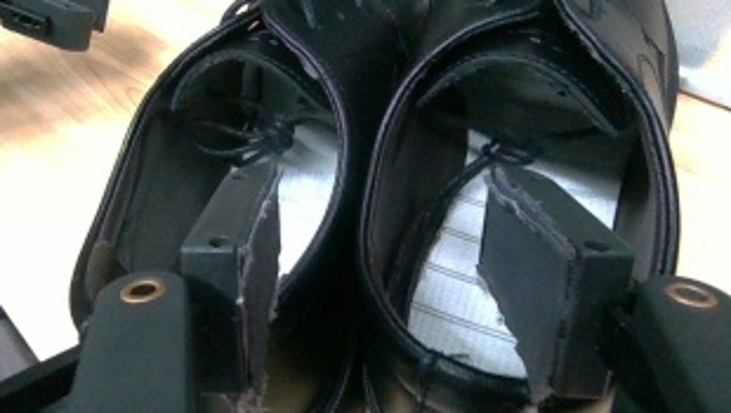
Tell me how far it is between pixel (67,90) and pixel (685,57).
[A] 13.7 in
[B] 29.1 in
A
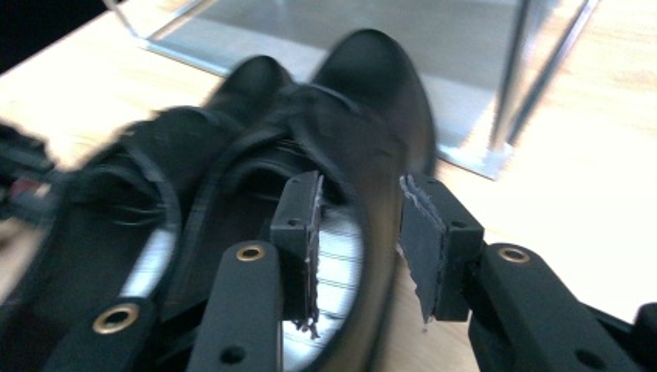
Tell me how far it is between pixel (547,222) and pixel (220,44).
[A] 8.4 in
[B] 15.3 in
B
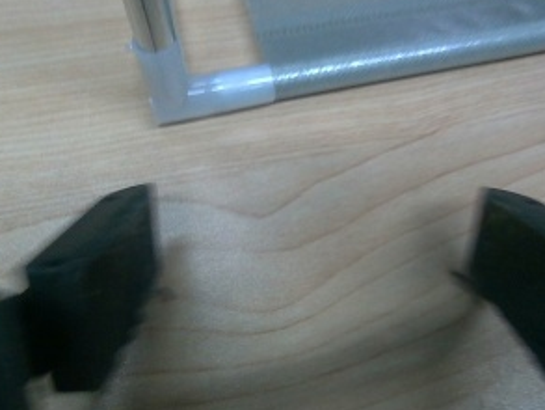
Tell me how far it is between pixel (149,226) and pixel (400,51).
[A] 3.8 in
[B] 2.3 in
A
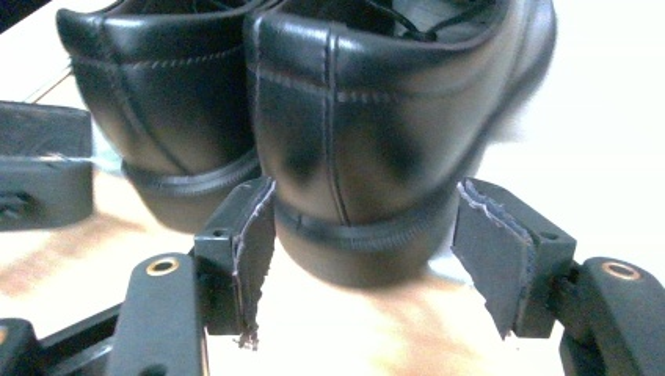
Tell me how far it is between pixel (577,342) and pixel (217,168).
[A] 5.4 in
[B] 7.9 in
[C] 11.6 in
A
